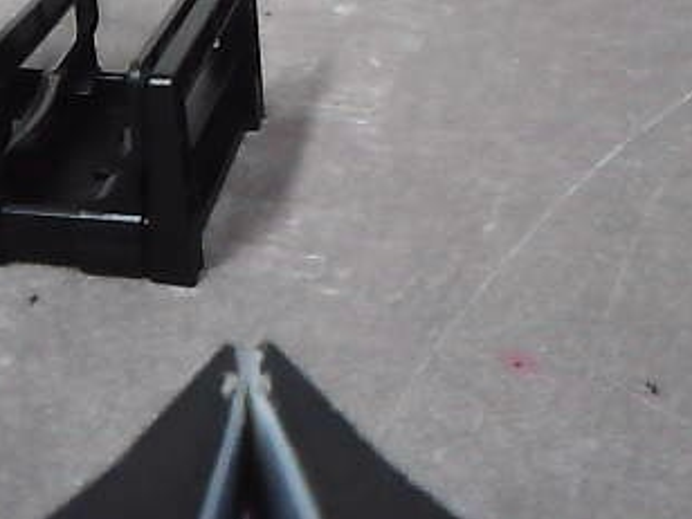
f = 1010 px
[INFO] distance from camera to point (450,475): 280 mm.
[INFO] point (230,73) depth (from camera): 381 mm.
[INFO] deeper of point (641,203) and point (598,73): Point (598,73).
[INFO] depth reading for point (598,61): 465 mm.
